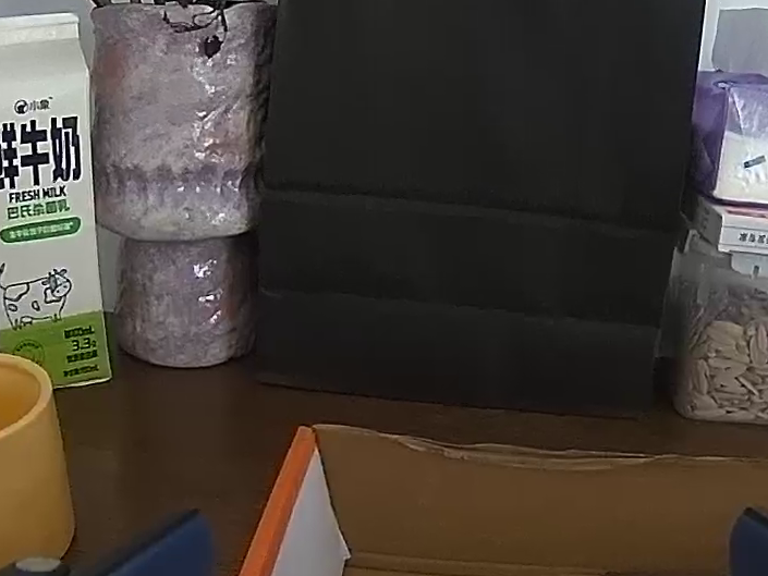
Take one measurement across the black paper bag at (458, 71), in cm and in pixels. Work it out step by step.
True size: about 24.7 cm
Edge pixels: (274, 52), (689, 96)
Size in pixels = sqrt((689 - 274)^2 + (96 - 52)^2) = 417 px
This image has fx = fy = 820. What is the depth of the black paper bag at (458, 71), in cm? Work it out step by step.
Depth = focal length * true size / size in pixels = 820 * 24.7 / 417 = 48.6 cm
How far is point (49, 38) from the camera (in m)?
0.424
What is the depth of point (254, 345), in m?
0.558
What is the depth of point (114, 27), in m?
0.438
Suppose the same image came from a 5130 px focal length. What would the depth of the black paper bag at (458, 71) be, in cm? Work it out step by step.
Depth = focal length * true size / size in pixels = 5130 * 24.7 / 417 = 303.9 cm
